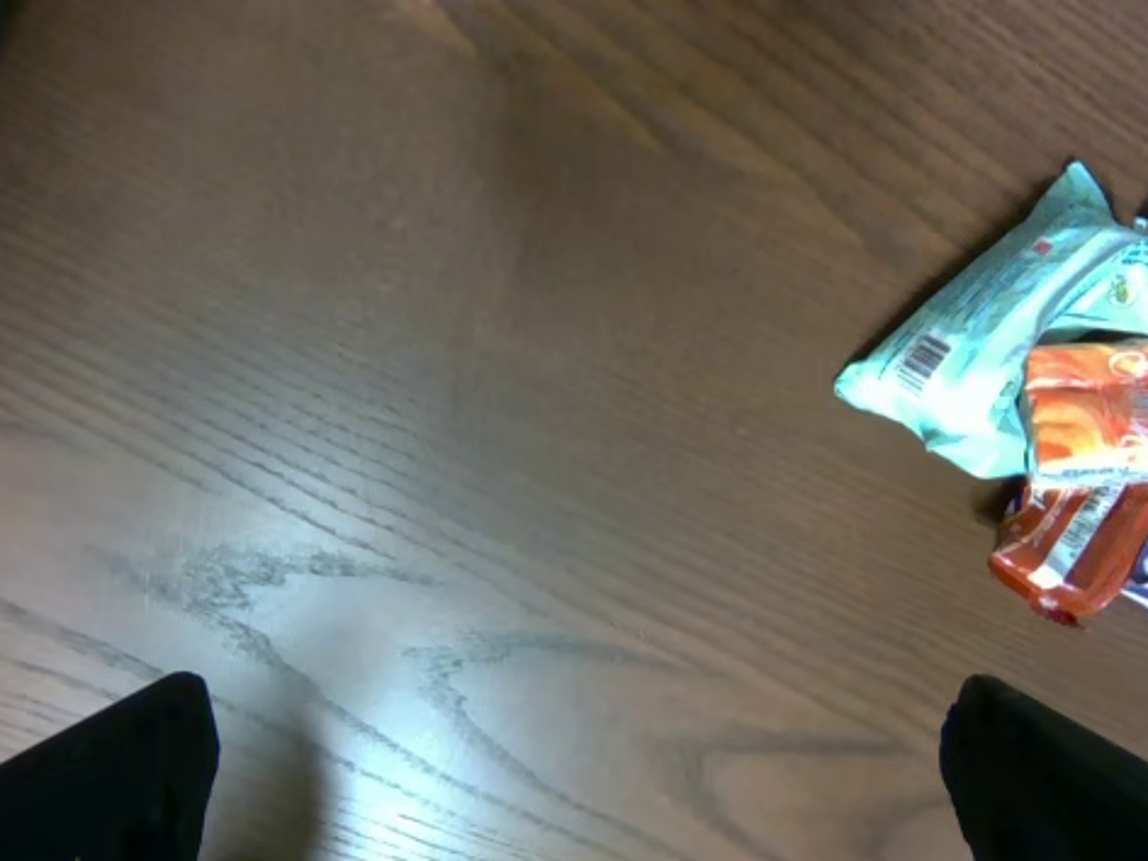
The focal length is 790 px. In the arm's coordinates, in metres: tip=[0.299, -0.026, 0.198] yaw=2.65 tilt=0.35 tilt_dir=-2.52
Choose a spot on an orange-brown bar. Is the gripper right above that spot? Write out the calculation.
Orange-brown bar: at (1071, 536)
Spot straight below the gripper: (487, 446)
Gap right in the picture ≈ 0.222 m
Gap up in the picture ≈ -0.031 m
Picture right, in the arm's axes = (cos(yaw), sin(yaw)) = (cos(2.65), sin(2.65)) = (-0.882, 0.472)
Picture up, in the arm's axes = (-sin(yaw), cos(yaw)) = (-0.472, -0.882)
Move = gap right × picture right + gap up × picture up = 0.222 × (-0.882, 0.472) + (-0.031) × (-0.472, -0.882) = (-0.181, 0.132) m
New position = tip + move = (0.299, -0.026) + (-0.181, 0.132) = (0.118, 0.106) m
Distance to move = √((-0.181)² + 0.132²) = 0.224 m
Lined up (within 0.02 m)? 0.224 ≥ 0.02, so no
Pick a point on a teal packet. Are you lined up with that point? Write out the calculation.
Teal packet: at (1010, 329)
Spot straight below the gripper: (487, 446)
Gap right in the picture ≈ 0.179 m
Gap up in the picture ≈ 0.047 m
Picture right, in the arm's axes = (cos(yaw), sin(yaw)) = (cos(2.65), sin(2.65)) = (-0.882, 0.472)
Picture up, in the arm's axes = (-sin(yaw), cos(yaw)) = (-0.472, -0.882)
Move = gap right × picture right + gap up × picture up = 0.179 × (-0.882, 0.472) + 0.047 × (-0.472, -0.882) = (-0.180, 0.043) m
New position = tip + move = (0.299, -0.026) + (-0.180, 0.043) = (0.119, 0.017) m
Distance to move = √((-0.180)² + 0.043²) = 0.185 m
Lined up (within 0.02 m)? 0.185 ≥ 0.02, so no
